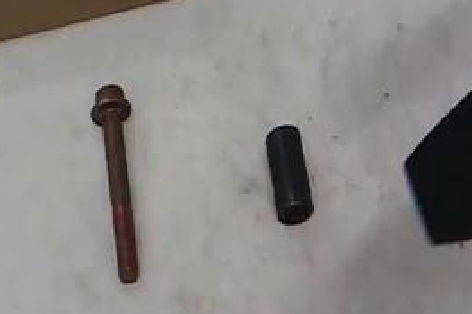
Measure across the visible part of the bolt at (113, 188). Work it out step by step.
Physical span ~ 7.9 cm
Edges: (109, 85), (118, 276)
Apparent span = sqrt((118 - 109)**2 + (276 - 85)**2) = 191 px
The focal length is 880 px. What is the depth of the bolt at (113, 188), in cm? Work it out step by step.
Depth = focal length * physical span / apparent span = 880 * 7.9 / 191 = 36.4 cm
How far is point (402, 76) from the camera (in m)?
0.40
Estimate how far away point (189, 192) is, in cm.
36.5
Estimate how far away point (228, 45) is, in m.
0.39
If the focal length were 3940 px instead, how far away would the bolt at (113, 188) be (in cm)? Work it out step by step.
Depth = focal length * physical span / apparent span = 3940 * 7.9 / 191 = 163.0 cm
